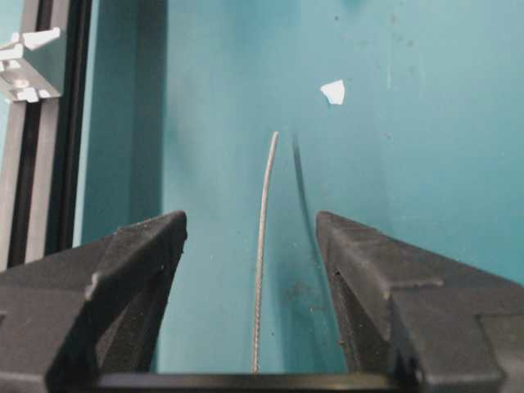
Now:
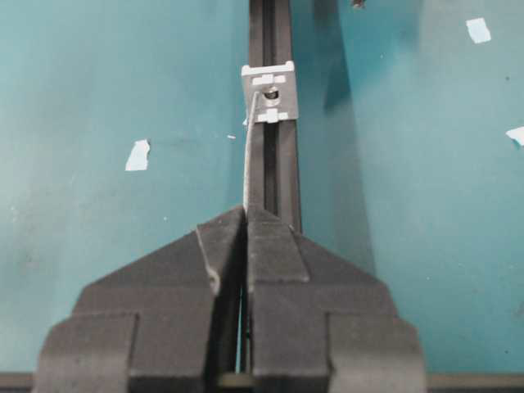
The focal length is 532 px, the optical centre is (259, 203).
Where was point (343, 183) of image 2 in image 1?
[143, 150]
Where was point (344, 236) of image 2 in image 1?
[136, 211]
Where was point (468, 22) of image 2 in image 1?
out of view
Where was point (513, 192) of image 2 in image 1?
[313, 161]
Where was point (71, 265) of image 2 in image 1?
out of view
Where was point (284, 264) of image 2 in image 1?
on the gripper
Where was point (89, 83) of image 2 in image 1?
out of view
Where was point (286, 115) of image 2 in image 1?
[47, 93]
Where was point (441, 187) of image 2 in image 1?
[241, 154]
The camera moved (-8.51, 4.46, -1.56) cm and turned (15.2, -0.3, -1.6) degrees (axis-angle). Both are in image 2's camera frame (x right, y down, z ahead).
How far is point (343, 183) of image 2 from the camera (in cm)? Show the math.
Match in image 1: (143, 150)
Lens distortion: small
Corrected for the turn = (143, 150) rotated by (-15.2, 0.3, 1.6) degrees = (145, 289)
Shift in x = 145 − 343 = -198 px
Pixels from centre = 145 − 259 = -114 px
Depth = (focal length × move right − pixels from centre × move ahead) / shift = (532 × (-8.51) − (-114) × (-1.56)) / (-198) = (-4527.32 − 177.84) / (-198) = -4705.16 / (-198) = 23.8 cm
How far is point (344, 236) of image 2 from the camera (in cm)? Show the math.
Match in image 1: (136, 211)
Lens distortion: small
Corrected for the turn = (136, 211) rotated by (-15.2, 0.3, 1.6) degrees = (132, 352)
Shift in x = 132 − 344 = -212 px
Pixels from centre = 132 − 259 = -127 px
Depth = (focal length × move right − pixels from centre × move ahead) / shift = (532 × (-8.51) − (-127) × (-1.56)) / (-212) = (-4527.32 − 198.12) / (-212) = -4725.44 / (-212) = 22.3 cm
